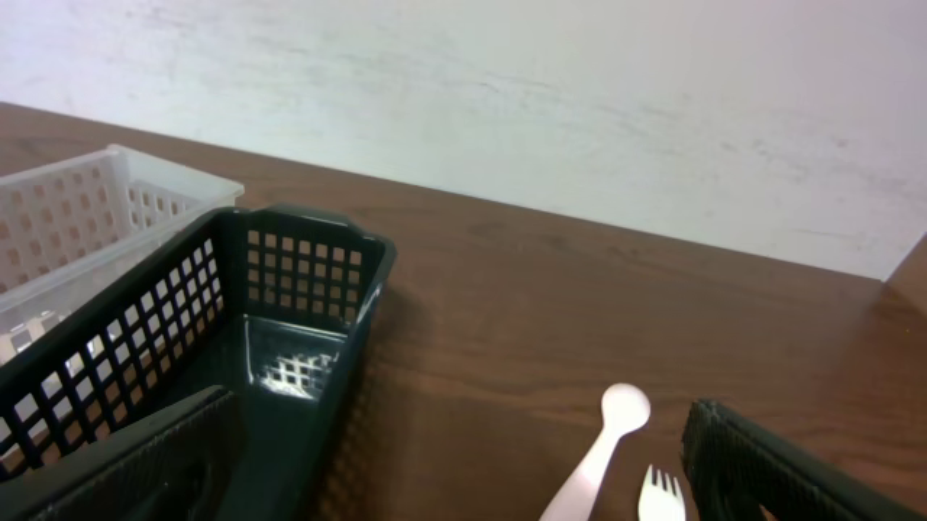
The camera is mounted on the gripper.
- Does dragging the white basket at (94,209) rightward take it away from the middle of the image?
- no
- Measuring sideways from the dark basket at (236,313), which edge of the frame, right or left, could a ruler reach in the shortest distance?
- left
- If someone looks at this photo as it is, which side, right or left, should they search for the dark basket at (236,313)?
- left
